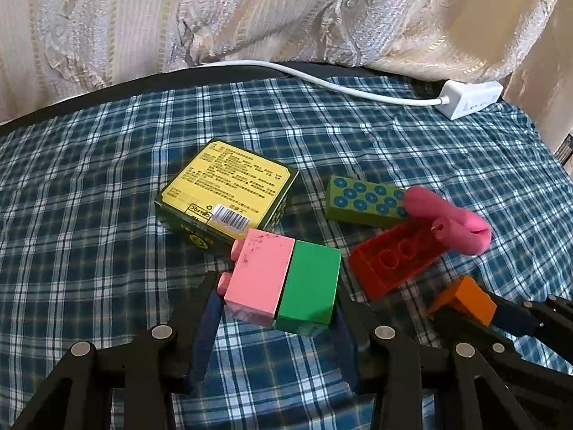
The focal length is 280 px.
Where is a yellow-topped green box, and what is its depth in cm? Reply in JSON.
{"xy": [229, 191], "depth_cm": 15.6}
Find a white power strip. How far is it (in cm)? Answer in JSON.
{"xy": [467, 98], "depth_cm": 26.5}
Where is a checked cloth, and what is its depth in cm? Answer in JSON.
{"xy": [38, 246], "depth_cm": 15.4}
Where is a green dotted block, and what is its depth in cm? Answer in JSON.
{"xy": [353, 201], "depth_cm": 17.9}
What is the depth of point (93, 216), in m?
0.174
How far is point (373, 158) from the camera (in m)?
0.226
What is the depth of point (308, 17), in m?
0.245
